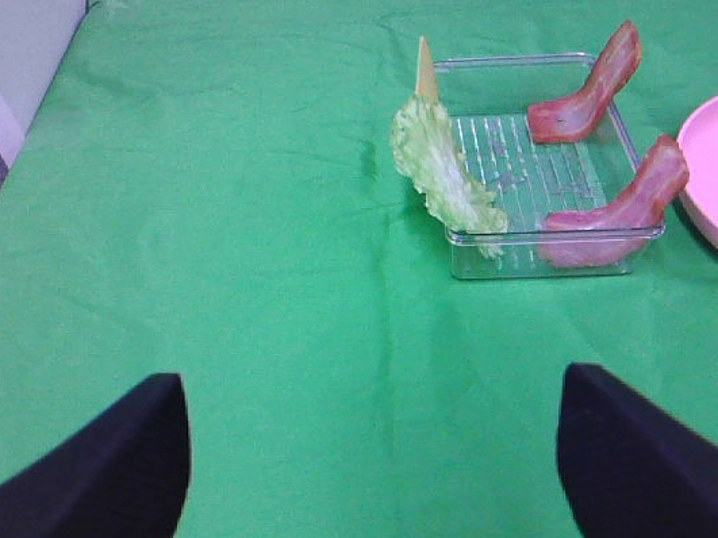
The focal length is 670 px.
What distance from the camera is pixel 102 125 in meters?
0.567

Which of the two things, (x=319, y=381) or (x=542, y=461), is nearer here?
(x=542, y=461)

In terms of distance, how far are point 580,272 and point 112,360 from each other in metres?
0.304

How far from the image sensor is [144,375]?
1.356ft

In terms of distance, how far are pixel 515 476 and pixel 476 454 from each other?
23 mm

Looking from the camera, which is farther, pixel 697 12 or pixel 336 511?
pixel 697 12

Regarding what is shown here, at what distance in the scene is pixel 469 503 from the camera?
356 mm

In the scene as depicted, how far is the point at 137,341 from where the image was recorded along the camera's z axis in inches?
16.86

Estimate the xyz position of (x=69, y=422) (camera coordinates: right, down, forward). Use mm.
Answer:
(-167, 88, 395)

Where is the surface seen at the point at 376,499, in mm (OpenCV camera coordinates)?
(9, 121, 359)

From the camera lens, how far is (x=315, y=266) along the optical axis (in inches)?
18.12

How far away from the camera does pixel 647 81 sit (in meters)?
0.571

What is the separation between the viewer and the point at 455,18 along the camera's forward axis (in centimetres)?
64.9

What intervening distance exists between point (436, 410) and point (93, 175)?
0.327m

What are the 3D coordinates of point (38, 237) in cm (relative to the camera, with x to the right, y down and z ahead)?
(-23.1, -2.3, 48.8)

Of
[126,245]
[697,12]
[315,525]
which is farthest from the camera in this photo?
[697,12]

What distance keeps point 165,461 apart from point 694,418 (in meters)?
0.353

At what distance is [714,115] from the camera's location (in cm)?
50.5

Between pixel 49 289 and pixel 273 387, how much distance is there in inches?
6.94

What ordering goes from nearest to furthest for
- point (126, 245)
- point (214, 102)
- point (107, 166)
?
point (126, 245), point (107, 166), point (214, 102)

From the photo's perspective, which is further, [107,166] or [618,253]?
[107,166]

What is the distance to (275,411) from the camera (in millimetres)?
394

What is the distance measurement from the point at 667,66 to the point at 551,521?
0.425m
